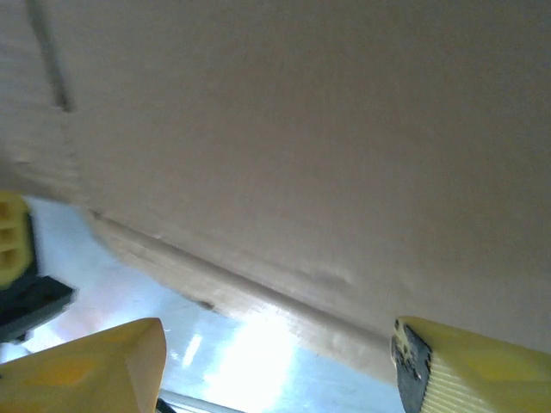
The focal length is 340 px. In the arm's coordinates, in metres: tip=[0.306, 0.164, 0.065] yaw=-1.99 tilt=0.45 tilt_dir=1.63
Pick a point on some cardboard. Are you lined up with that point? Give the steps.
Cardboard: pixel (301, 129)
Where the gripper would land: (331, 218)
Error right in the picture ≈ -0.013 m
Error up in the picture ≈ 0.036 m
Picture right, in the arm's axes = (cos(yaw), sin(yaw)) = (cos(-1.99), sin(-1.99)) = (-0.407, -0.913)
Picture up, in the arm's axes = (-sin(yaw), cos(yaw)) = (0.913, -0.407)
Move = error right × picture right + error up × picture up = -0.013 × (-0.407, -0.913) + 0.036 × (0.913, -0.407) = (0.038, -0.003) m
Target = tip + move = (0.306, 0.164) + (0.038, -0.003) = (0.344, 0.161) m
Length of the move = √(0.038² + (-0.003)²) = 0.038 m
Lined up (within 0.02 m)? 0.038 ≥ 0.02, so no
